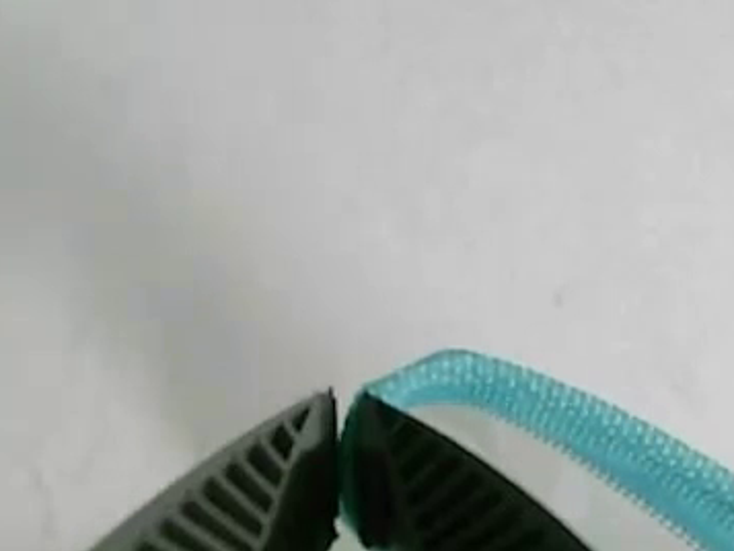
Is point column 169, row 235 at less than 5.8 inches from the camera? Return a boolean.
false

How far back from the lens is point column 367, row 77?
12.9 inches

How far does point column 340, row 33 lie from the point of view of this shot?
13.0 inches

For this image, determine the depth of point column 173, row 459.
11.4 inches

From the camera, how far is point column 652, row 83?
13.2 inches

